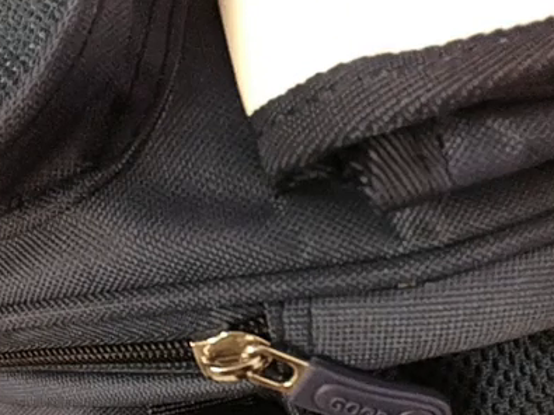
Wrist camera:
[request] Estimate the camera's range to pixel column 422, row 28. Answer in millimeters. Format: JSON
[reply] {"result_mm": 64}
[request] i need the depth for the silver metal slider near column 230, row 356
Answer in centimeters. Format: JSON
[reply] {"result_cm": 7.7}
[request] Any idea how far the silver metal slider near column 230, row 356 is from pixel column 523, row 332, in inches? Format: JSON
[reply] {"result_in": 1.9}
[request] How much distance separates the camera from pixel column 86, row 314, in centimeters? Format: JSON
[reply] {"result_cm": 7.6}
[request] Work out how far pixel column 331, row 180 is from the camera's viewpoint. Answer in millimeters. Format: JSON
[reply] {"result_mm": 72}
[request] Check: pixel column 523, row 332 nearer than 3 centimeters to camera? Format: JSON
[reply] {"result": false}
